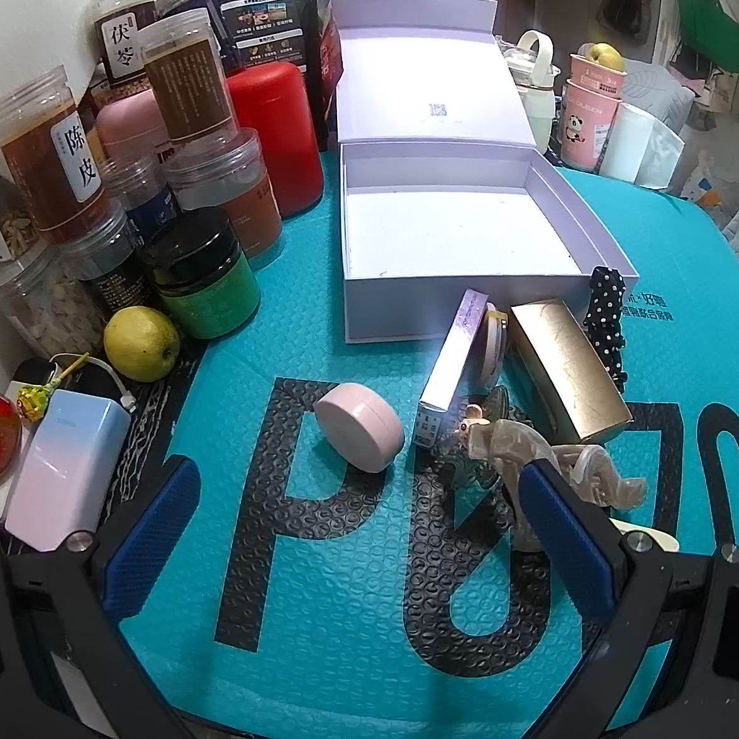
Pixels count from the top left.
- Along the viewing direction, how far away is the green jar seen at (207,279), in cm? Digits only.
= 24.6
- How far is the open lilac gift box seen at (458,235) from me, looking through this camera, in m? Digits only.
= 0.348
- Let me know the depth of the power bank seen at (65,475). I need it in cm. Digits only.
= 18.6
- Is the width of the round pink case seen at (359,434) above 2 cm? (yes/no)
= Yes.
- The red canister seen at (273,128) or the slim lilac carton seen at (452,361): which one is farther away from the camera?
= red canister
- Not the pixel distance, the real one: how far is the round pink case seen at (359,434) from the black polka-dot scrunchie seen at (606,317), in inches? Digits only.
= 7.0
